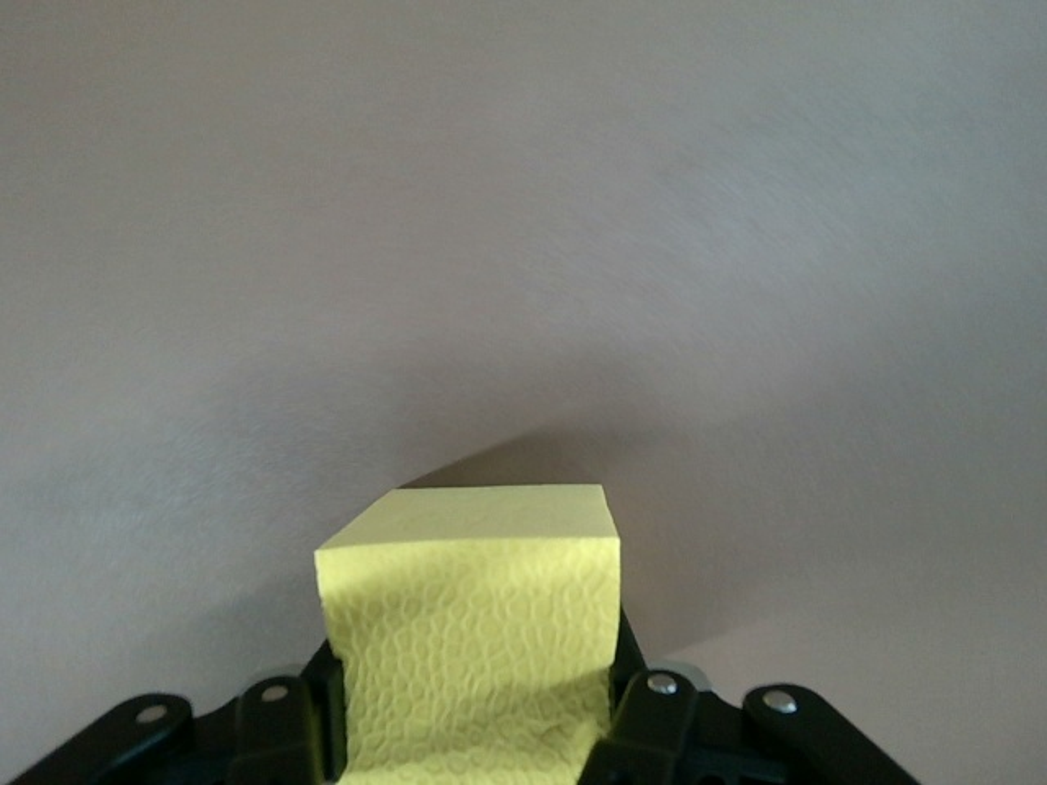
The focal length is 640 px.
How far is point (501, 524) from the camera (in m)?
0.131
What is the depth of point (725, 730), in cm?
10.7
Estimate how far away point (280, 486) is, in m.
0.188
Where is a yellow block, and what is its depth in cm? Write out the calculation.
Location: (470, 597)
Edge pixels: (329, 635), (615, 635)
Apparent size = 615 - 329 = 286 px
Real size ≈ 5.5 cm
Distance = focal length * real size / apparent size = 640 * 5.5 / 286 = 12.3 cm
